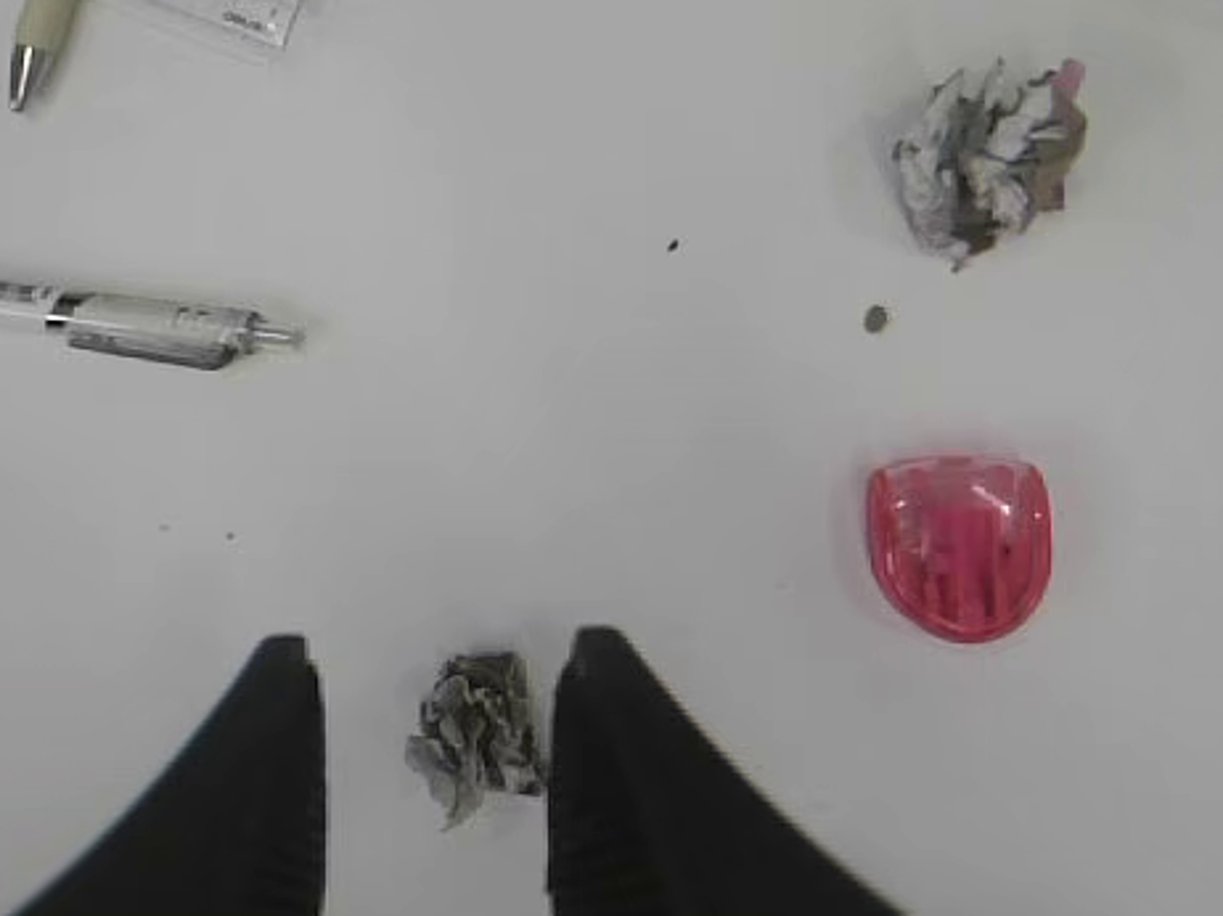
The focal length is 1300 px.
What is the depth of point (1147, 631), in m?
0.30
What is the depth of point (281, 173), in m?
0.33
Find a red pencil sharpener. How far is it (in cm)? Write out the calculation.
Pixel: (959, 525)
Edges: (960, 456), (960, 641)
Size in the image = 641 - 456 = 185 px
True size ≈ 4.1 cm
Distance = focal length · true size / size in the image = 1300 · 4.1 / 185 = 28.8 cm
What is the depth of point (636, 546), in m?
0.31
